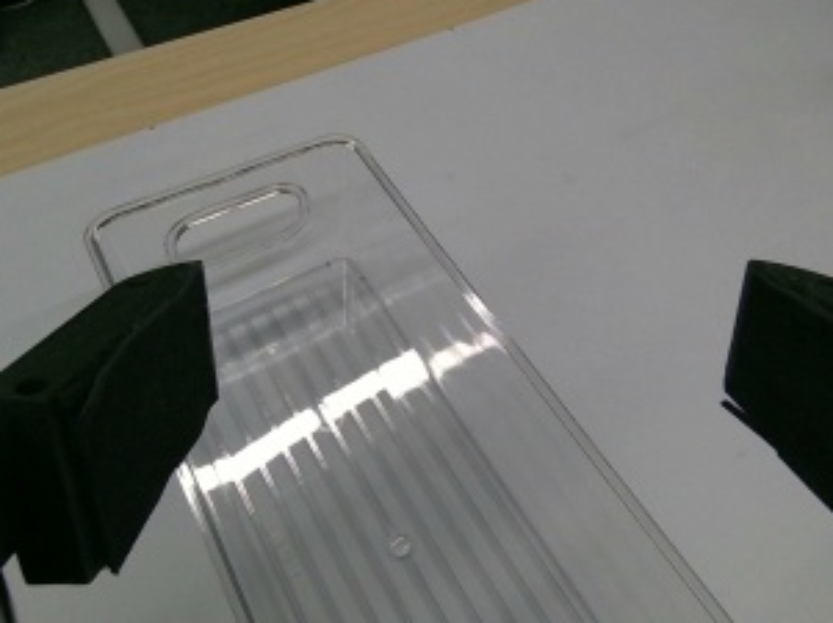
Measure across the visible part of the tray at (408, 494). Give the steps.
Physical size ≈ 14.4 cm
Edge pixels: (220, 567), (511, 342)
Size in the image = sqrt((511 - 220)^2 + (567 - 342)^2) = 368 px
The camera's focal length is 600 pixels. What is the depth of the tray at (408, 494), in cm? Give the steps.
Depth = focal length * physical size / size in the image = 600 * 14.4 / 368 = 23.5 cm
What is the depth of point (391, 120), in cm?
34.2
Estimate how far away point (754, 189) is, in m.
0.338
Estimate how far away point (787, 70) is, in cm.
40.5
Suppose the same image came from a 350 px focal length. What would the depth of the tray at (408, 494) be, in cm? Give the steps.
Depth = focal length * physical size / size in the image = 350 * 14.4 / 368 = 13.7 cm
